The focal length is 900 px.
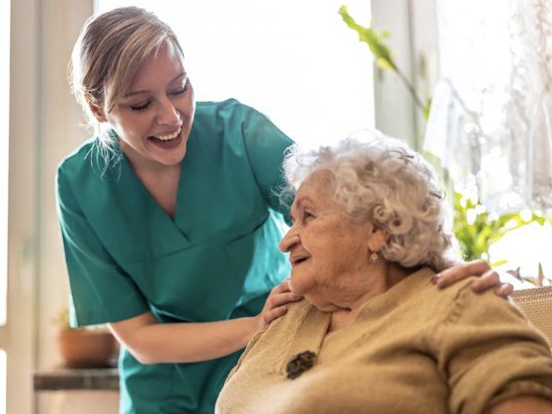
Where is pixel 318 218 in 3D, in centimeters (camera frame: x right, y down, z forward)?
(7, 2, 154)

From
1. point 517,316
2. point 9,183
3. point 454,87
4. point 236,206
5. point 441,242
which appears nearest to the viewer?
point 517,316

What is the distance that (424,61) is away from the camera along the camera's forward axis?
9.74 feet

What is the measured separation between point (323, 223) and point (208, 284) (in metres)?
0.57

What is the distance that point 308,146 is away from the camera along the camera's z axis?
1.68 meters

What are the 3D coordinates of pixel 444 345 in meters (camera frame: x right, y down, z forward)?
(0.24, 0.20, 1.30)

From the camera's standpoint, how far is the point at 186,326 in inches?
75.6

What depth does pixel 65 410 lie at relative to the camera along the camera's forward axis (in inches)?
108

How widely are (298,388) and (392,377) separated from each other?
0.16 metres

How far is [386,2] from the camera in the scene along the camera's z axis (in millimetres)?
3008

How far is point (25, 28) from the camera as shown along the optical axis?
297 cm

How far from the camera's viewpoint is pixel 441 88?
8.21 feet

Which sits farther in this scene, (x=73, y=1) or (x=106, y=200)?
(x=73, y=1)

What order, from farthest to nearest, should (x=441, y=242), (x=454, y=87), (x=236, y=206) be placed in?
(x=454, y=87) → (x=236, y=206) → (x=441, y=242)

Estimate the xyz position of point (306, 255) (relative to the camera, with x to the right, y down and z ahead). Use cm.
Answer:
(5, 8, 154)

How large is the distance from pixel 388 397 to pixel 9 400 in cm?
193

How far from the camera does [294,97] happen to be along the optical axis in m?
2.99

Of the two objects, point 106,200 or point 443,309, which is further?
point 106,200

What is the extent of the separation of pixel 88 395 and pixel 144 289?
83cm

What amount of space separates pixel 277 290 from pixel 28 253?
1437 millimetres

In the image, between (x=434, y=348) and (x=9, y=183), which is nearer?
(x=434, y=348)

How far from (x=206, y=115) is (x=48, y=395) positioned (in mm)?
1260

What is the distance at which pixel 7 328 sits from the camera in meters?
2.92
